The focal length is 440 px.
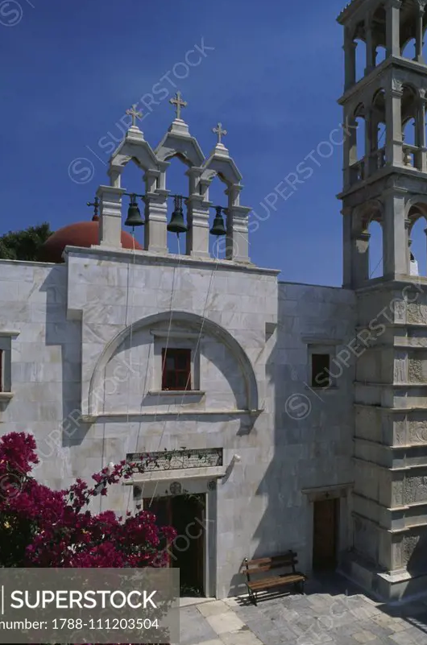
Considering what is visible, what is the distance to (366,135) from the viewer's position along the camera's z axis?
1403 centimetres

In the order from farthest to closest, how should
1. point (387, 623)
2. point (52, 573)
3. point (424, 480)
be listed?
point (424, 480)
point (387, 623)
point (52, 573)

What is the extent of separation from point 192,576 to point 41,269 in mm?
8870

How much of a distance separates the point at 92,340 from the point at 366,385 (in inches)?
310

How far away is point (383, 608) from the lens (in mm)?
10675

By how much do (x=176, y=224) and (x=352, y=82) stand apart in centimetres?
824

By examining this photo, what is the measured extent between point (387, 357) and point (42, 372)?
901cm

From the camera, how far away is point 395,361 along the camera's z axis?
11887 millimetres

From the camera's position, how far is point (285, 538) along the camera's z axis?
11891mm

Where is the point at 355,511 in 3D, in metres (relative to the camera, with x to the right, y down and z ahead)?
(4.26, 5.68, 12.72)

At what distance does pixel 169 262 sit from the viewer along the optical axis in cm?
1109

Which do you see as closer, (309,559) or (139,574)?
(139,574)

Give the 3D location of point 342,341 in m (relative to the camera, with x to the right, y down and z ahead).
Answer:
(3.89, 0.58, 13.14)

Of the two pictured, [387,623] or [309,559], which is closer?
[387,623]

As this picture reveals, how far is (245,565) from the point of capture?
1125 centimetres

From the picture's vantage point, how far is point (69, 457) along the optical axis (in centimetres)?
999

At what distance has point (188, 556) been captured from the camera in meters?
11.7

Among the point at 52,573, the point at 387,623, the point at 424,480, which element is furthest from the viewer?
the point at 424,480

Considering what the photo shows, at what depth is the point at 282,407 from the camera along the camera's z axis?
12.2 meters

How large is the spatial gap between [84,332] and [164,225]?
3.47m

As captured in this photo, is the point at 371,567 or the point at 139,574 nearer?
the point at 139,574

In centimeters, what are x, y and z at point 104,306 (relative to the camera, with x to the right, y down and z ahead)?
(-259, -37, 1043)

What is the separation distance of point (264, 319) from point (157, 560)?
297 inches
